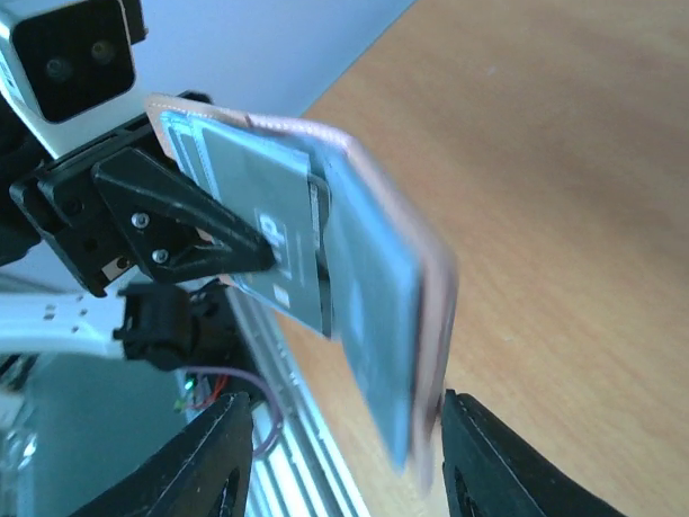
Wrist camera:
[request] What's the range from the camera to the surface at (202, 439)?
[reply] approx. 6.9 centimetres
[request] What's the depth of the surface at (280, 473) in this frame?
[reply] approx. 47.1 centimetres
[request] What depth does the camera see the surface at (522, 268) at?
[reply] approx. 41.4 centimetres
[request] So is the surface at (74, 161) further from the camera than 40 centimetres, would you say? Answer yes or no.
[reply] no
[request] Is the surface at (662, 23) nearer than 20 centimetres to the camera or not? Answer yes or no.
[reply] no
